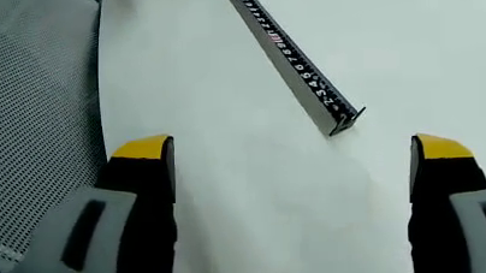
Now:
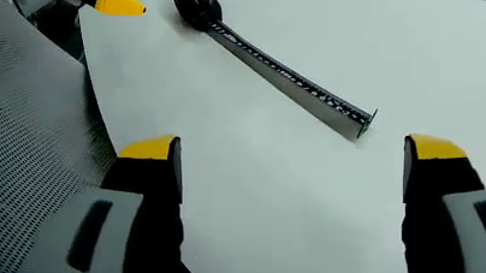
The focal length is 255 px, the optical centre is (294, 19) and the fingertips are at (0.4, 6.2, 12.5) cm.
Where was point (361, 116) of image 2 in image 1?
[344, 110]
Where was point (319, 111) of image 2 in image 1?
[300, 91]
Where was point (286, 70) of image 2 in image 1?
[280, 32]
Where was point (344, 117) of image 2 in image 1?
[325, 107]
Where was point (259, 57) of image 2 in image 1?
[257, 13]
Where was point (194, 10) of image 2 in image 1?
out of view
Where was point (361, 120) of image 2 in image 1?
[342, 116]
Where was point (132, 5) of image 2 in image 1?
out of view
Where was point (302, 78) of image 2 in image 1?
[294, 47]
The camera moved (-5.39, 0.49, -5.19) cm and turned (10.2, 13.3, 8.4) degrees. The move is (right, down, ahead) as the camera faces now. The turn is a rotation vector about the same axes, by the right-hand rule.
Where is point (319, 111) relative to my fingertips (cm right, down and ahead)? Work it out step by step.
Same point in image 1: (300, 91)
Lens distortion: small
Without the rotation = (300, 91) rotated by (-10.2, -13.3, -8.4) degrees = (253, 148)
Disparity in x = 253 - 319 = -66 px
Pixels from centre = 253 - 294 = -41 px
Depth = (focal length * move right - pixels from centre * move ahead) / disparity = (255 * (-5.39) - (-41) * (-5.19)) / (-66) = (-1374.45 - 212.79) / (-66) = -1587.24 / (-66) = 24.0 cm
Right of the camera ~ 2.5 cm
Down from the camera ~ 9.0 cm
Offset = (right, down, depth) - fingertips = (2.5, 9.0, 24.0) - (0.4, 6.2, 12.5) = (2.1, 2.8, 11.5) cm
Between the fingers? no
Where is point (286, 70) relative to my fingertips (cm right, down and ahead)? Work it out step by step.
Same point in image 1: (280, 32)
Lens distortion: small
Without the rotation = (280, 32) rotated by (-10.2, -13.3, -8.4) degrees = (223, 87)
Disparity in x = 223 - 286 = -63 px
Pixels from centre = 223 - 294 = -71 px
Depth = (focal length * move right - pixels from centre * move ahead) / disparity = (255 * (-5.39) - (-71) * (-5.19)) / (-63) = (-1374.45 - 368.49) / (-63) = -1742.94 / (-63) = 27.7 cm
Right of the camera = (x - centre x) * depth / focal length = (286 - 294) * 27.7 / 255 = -0.9 cm
Down from the camera = (y - centre y) * depth / focal length = (70 - 19) * 27.7 / 255 = 5.5 cm
Offset = (right, down, depth) - fingertips = (-0.9, 5.5, 27.7) - (0.4, 6.2, 12.5) = (-1.3, -0.7, 15.2) cm
Between the fingers? no
